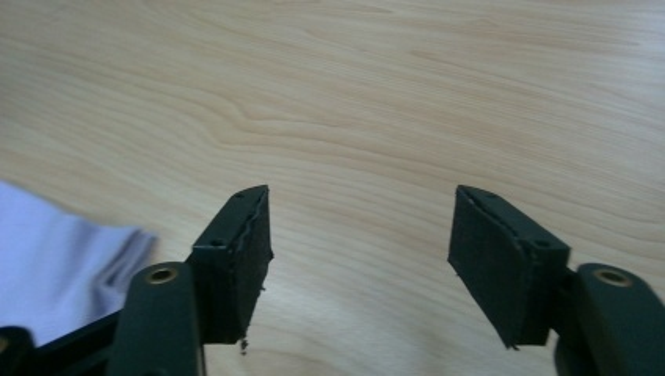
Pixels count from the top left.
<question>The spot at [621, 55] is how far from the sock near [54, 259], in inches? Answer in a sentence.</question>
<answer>As the crow flies, the sock near [54, 259] to the spot at [621, 55] is 13.8 inches.</answer>
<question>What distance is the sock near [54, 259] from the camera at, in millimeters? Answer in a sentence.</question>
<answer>Looking through the camera, the sock near [54, 259] is about 160 millimeters away.</answer>
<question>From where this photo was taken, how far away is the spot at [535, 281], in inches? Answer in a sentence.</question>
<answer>The spot at [535, 281] sits 2.7 inches from the camera.</answer>
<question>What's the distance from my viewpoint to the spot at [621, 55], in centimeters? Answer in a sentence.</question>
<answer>In camera coordinates, the spot at [621, 55] has a depth of 22.3 centimeters.</answer>
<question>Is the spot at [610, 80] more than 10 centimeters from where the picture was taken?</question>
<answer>yes</answer>
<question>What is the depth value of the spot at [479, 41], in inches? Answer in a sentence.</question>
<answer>From the viewpoint of this photo, the spot at [479, 41] is 9.8 inches away.</answer>
